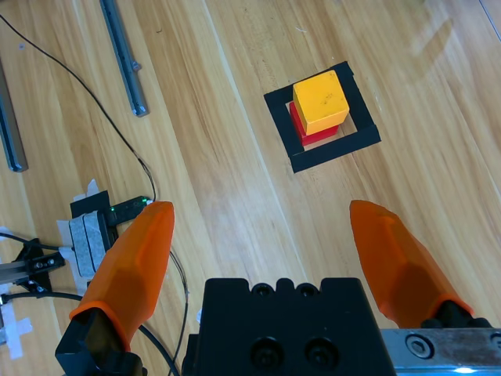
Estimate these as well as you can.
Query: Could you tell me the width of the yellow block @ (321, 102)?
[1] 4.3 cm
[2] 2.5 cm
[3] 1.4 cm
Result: 1
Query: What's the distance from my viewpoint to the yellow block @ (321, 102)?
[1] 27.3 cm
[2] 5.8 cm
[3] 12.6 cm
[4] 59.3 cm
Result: 1
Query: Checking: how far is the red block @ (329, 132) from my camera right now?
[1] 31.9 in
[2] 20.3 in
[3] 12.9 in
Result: 3
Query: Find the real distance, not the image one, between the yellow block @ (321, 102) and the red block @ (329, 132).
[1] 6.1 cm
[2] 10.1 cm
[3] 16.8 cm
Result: 1
